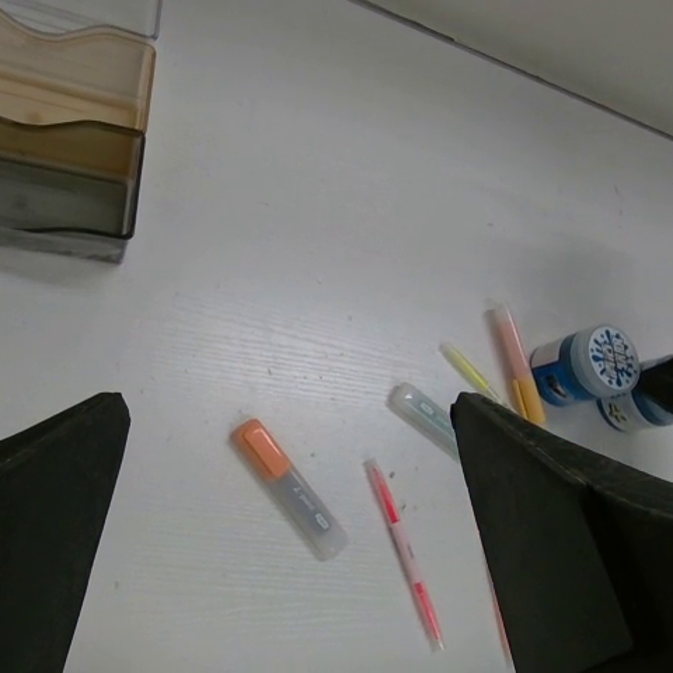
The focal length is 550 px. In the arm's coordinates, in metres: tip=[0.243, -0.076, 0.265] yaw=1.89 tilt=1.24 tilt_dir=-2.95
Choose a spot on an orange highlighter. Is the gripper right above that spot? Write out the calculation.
Orange highlighter: pixel (288, 487)
Going straight down, the gripper lands at: (170, 478)
Error right in the picture ≈ 0.083 m
Error up in the picture ≈ -0.004 m
Picture right, in the arm's axes = (cos(yaw), sin(yaw)) = (cos(1.89), sin(1.89)) = (-0.314, 0.949)
Picture up, in the arm's axes = (-sin(yaw), cos(yaw)) = (-0.949, -0.314)
Move = error right × picture right + error up × picture up = 0.083 × (-0.314, 0.949) + (-0.004) × (-0.949, -0.314) = (-0.022, 0.080) m
Goal = tip + move = (0.243, -0.076) + (-0.022, 0.080) = (0.221, 0.004) m
Length of the move = √((-0.022)² + 0.080²) = 0.083 m
Lined up (within 0.02 m)? 0.083 ≥ 0.02, so no
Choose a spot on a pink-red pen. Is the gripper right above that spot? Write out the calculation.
Pink-red pen: pixel (403, 554)
Going straight down, the gripper lands at: (170, 478)
Error right in the picture ≈ 0.181 m
Error up in the picture ≈ -0.052 m
Picture right, in the arm's axes = (cos(yaw), sin(yaw)) = (cos(1.89), sin(1.89)) = (-0.314, 0.949)
Picture up, in the arm's axes = (-sin(yaw), cos(yaw)) = (-0.949, -0.314)
Move = error right × picture right + error up × picture up = 0.181 × (-0.314, 0.949) + (-0.052) × (-0.949, -0.314) = (-0.007, 0.188) m
Goal = tip + move = (0.243, -0.076) + (-0.007, 0.188) = (0.236, 0.112) m
Length of the move = √((-0.007)² + 0.188²) = 0.188 m
Lined up (within 0.02 m)? 0.188 ≥ 0.02, so no
